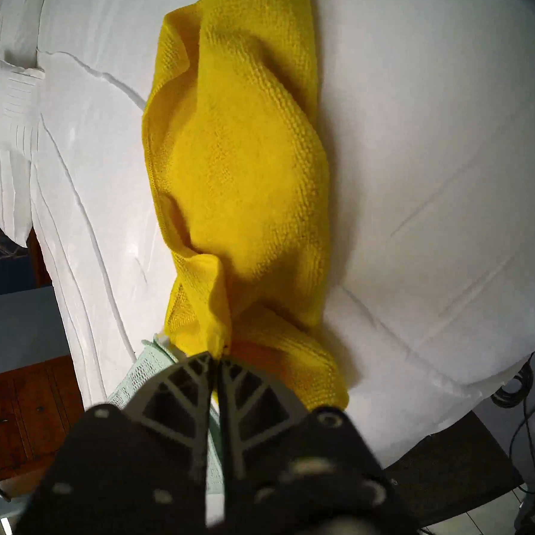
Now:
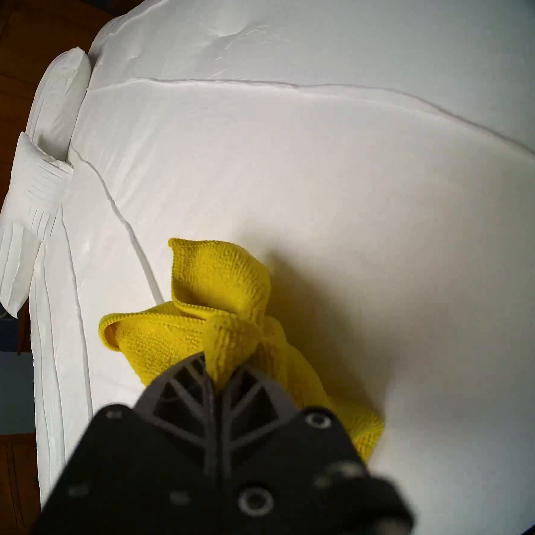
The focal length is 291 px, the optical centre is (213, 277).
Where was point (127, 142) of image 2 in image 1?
[93, 3]
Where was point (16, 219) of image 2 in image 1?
[0, 142]
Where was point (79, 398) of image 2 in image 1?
[94, 276]
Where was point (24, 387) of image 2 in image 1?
[52, 318]
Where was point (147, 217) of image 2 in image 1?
[123, 48]
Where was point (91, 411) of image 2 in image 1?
[107, 279]
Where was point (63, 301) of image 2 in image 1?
[62, 202]
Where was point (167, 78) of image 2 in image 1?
out of view
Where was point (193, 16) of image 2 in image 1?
out of view
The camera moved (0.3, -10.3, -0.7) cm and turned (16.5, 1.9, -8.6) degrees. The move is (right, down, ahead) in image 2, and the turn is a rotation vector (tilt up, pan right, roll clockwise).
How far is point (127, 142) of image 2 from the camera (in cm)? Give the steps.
Match in image 1: (93, 3)
Lens distortion: too large to triangulate
Depth ≈ 50.6 cm
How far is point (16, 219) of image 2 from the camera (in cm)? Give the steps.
Match in image 1: (0, 142)
Lens distortion: too large to triangulate
Depth ≈ 113.4 cm
